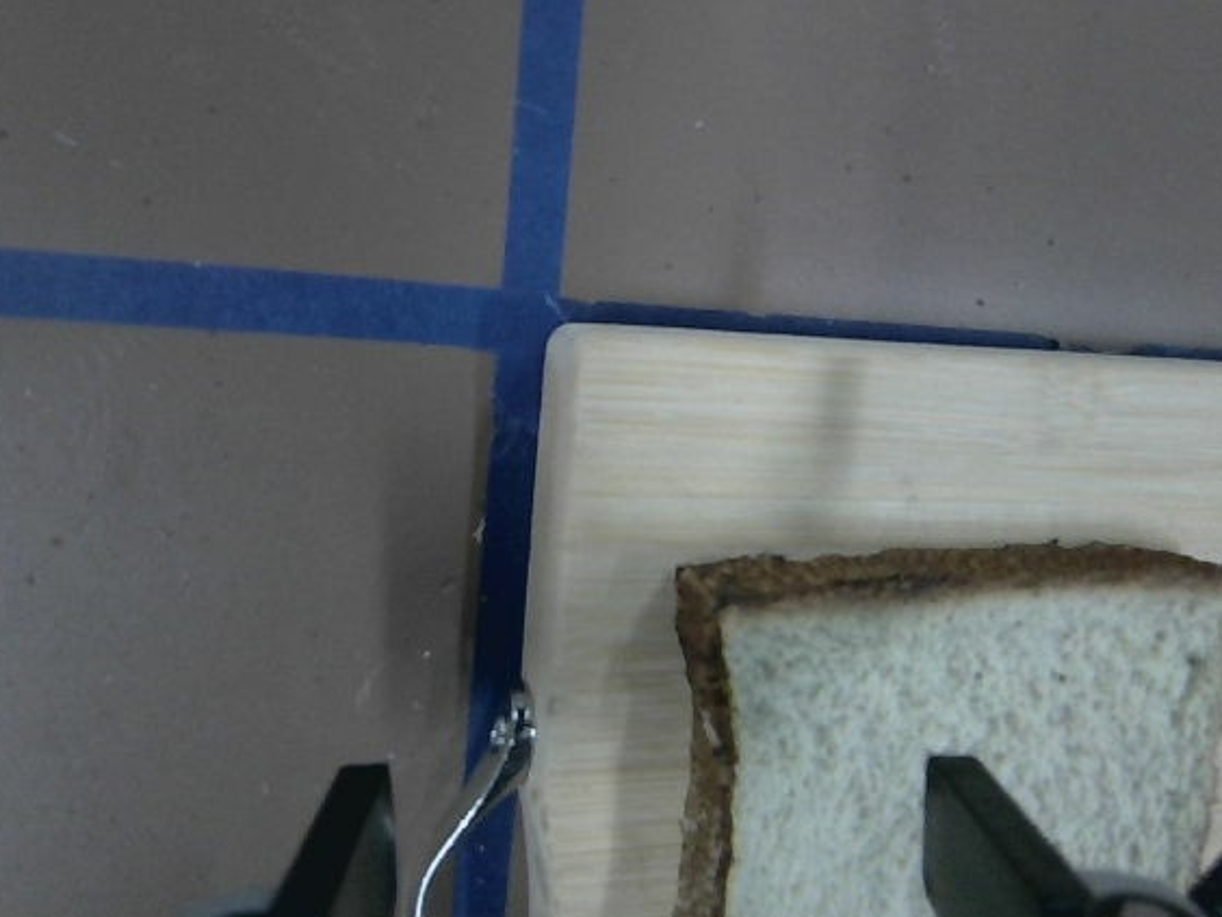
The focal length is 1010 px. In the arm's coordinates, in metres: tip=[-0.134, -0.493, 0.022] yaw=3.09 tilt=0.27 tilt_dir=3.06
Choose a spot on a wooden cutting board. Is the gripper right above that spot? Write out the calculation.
Wooden cutting board: at (692, 445)
Going straight down, the gripper lands at: (635, 769)
Error right in the picture ≈ 0.009 m
Error up in the picture ≈ 0.055 m
Picture right, in the arm's axes = (cos(yaw), sin(yaw)) = (cos(3.09), sin(3.09)) = (-0.999, 0.052)
Picture up, in the arm's axes = (-sin(yaw), cos(yaw)) = (-0.052, -0.999)
Move = error right * picture right + error up * picture up = 0.009 * (-0.999, 0.052) + 0.055 * (-0.052, -0.999) = (-0.012, -0.054) m
New position = tip + move = (-0.134, -0.493) + (-0.012, -0.054) = (-0.146, -0.547) m
Length of the move = sqrt((-0.012)^2 + (-0.054)^2) = 0.055 m
Lined up (within 0.02 m)? 0.055 >= 0.02, so no
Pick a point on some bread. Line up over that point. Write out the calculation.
Bread: at (1067, 666)
Going straight down, the gripper lands at: (635, 769)
Error right in the picture ≈ 0.074 m
Error up in the picture ≈ 0.014 m
Picture right, in the arm's axes = (cos(yaw), sin(yaw)) = (cos(3.09), sin(3.09)) = (-0.999, 0.052)
Picture up, in the arm's axes = (-sin(yaw), cos(yaw)) = (-0.052, -0.999)
Move = error right * picture right + error up * picture up = 0.074 * (-0.999, 0.052) + 0.014 * (-0.052, -0.999) = (-0.075, -0.010) m
New position = tip + move = (-0.134, -0.493) + (-0.075, -0.010) = (-0.209, -0.503) m
Length of the move = sqrt((-0.075)^2 + (-0.010)^2) = 0.076 m
Lined up before moving (within 0.02 m)? 0.076 >= 0.02, so no
